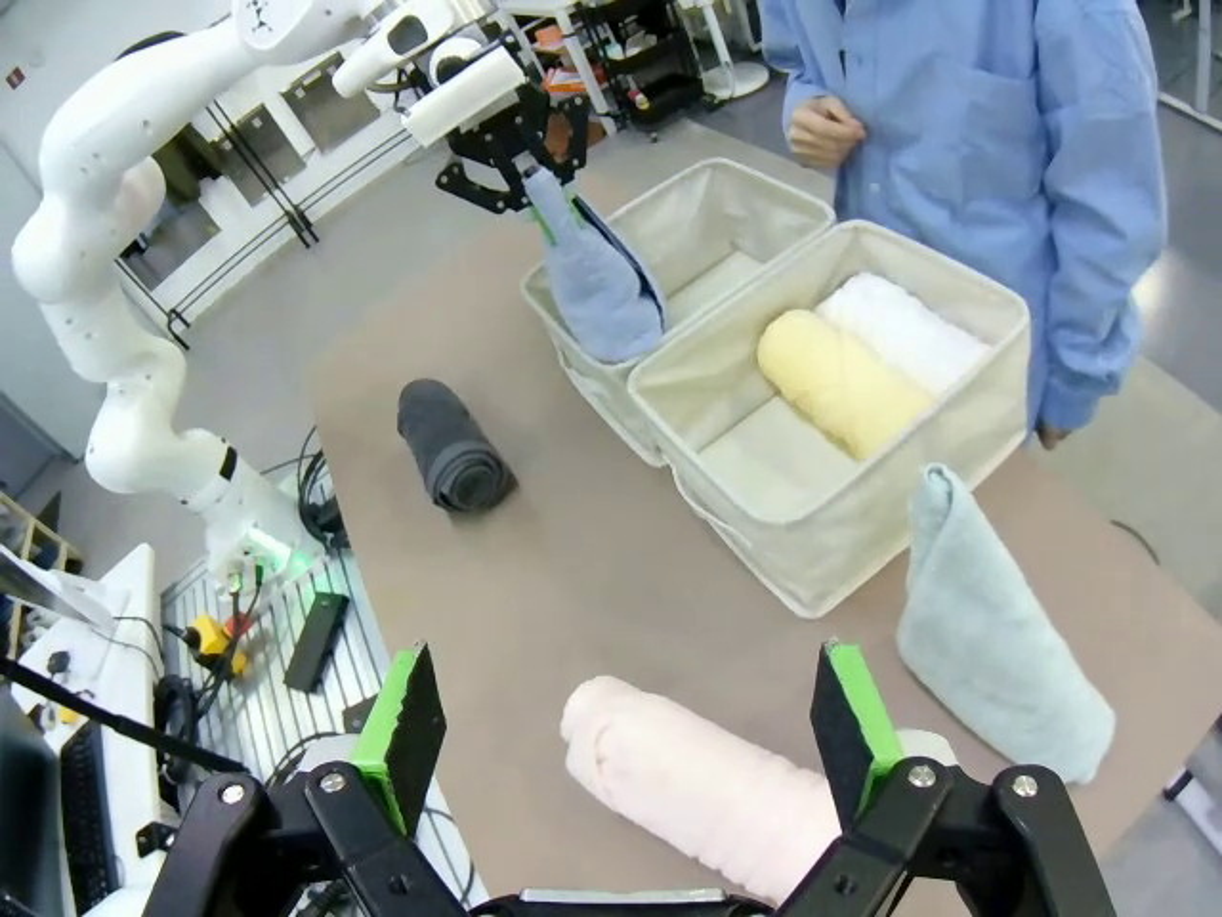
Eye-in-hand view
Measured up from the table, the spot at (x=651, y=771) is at 0.073 m.
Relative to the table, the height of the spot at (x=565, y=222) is 0.271 m.
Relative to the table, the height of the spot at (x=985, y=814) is 0.415 m.
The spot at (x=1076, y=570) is 0.000 m above the table.
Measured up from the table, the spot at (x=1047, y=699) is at 0.070 m.
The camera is 0.528 m above the table.
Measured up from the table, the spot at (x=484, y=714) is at 0.000 m.
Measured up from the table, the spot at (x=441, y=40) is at 0.439 m.
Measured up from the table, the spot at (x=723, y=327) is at 0.116 m.
